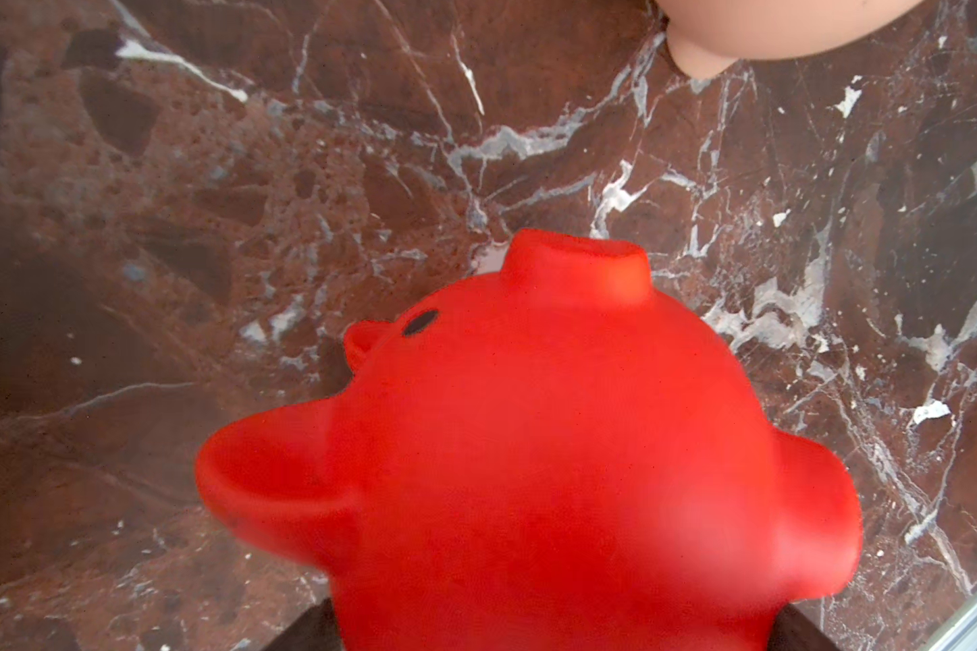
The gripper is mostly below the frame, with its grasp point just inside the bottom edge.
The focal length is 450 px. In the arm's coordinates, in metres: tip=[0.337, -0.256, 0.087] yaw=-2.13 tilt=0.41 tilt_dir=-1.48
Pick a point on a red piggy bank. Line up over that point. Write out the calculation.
Red piggy bank: pixel (553, 504)
Where the gripper would land: (548, 626)
Offset right in the image ≈ -0.005 m
Offset up in the image ≈ 0.037 m
Image right, in the arm's axes = (cos(yaw), sin(yaw)) = (cos(-2.13), sin(-2.13)) = (-0.531, -0.848)
Image up, in the arm's axes = (-sin(yaw), cos(yaw)) = (0.848, -0.531)
Move = offset right × image right + offset up × image up = -0.005 × (-0.531, -0.848) + 0.037 × (0.848, -0.531) = (0.034, -0.015) m
New position = tip + move = (0.337, -0.256) + (0.034, -0.015) = (0.371, -0.271) m
Length of the move = √(0.034² + (-0.015)²) = 0.037 m
Lined up before the move (within 0.02 m)? 0.037 ≥ 0.02, so no
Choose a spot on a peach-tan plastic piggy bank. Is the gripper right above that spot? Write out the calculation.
Peach-tan plastic piggy bank: pixel (755, 13)
Where the gripper would land: (548, 626)
Offset right in the image ≈ 0.058 m
Offset up in the image ≈ 0.121 m
Image right, in the arm's axes = (cos(yaw), sin(yaw)) = (cos(-2.13), sin(-2.13)) = (-0.531, -0.848)
Image up, in the arm's axes = (-sin(yaw), cos(yaw)) = (0.848, -0.531)
Move = offset right × image right + offset up × image up = 0.058 × (-0.531, -0.848) + 0.121 × (0.848, -0.531) = (0.072, -0.113) m
New position = tip + move = (0.337, -0.256) + (0.072, -0.113) = (0.409, -0.369) m
Length of the move = √(0.072² + (-0.113)²) = 0.134 m
Lined up (within 0.02 m)? 0.134 ≥ 0.02, so no
